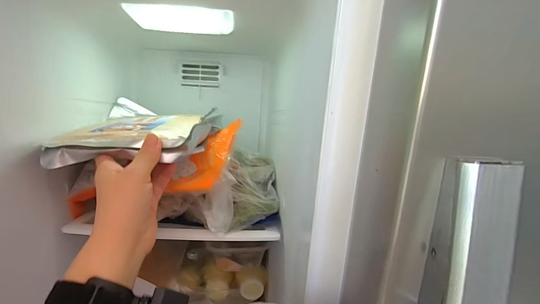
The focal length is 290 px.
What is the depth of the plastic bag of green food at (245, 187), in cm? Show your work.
Endpoints: (237, 150), (237, 231)
Physical span ≈ 12.1 cm
Apparent span = 231 - 150 = 81 px
Distance = focal length × physical span / apparent span = 290 × 12.1 / 81 = 43.3 cm
